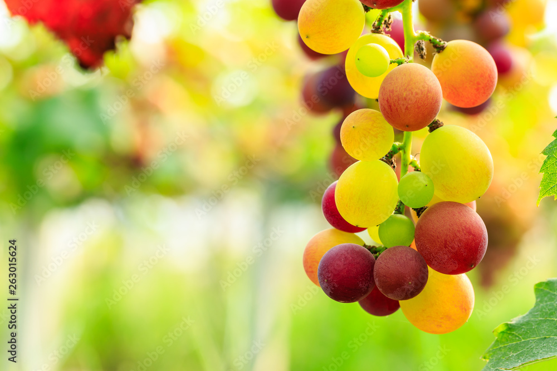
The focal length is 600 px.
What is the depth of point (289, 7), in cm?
23.1
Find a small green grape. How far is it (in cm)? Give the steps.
Position in the image: (415, 189)
Endpoints: (411, 207), (420, 172)
Size in pixels = sqrt((420 - 411)**2 + (207 - 172)**2) = 36 px
Actual size ~ 1.1 cm
Depth = focal length * actual size / size in pixels = 600 * 1.1 / 36 = 18.3 cm
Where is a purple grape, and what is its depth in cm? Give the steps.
Position in the image: (346, 272)
Endpoints: (337, 301), (355, 244)
Size in pixels = sqrt((355 - 337)**2 + (301 - 244)**2) = 60 px
Actual size ~ 1.8 cm
Depth = focal length * actual size / size in pixels = 600 * 1.8 / 60 = 18.0 cm
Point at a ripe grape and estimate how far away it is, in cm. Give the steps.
Position in the image: (457, 163)
Endpoints: (435, 130), (478, 197)
Size in pixels = sqrt((478 - 435)**2 + (197 - 130)**2) = 80 px
Actual size ~ 2.4 cm
Depth = focal length * actual size / size in pixels = 600 * 2.4 / 80 = 18.0 cm
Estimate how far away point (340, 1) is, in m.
0.184
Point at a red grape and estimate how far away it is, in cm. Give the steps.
Position in the image: (451, 237)
Endpoints: (426, 209), (475, 266)
Size in pixels = sqrt((475 - 426)**2 + (266 - 209)**2) = 75 px
Actual size ~ 2.2 cm
Depth = focal length * actual size / size in pixels = 600 * 2.2 / 75 = 17.6 cm
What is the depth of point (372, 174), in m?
0.186
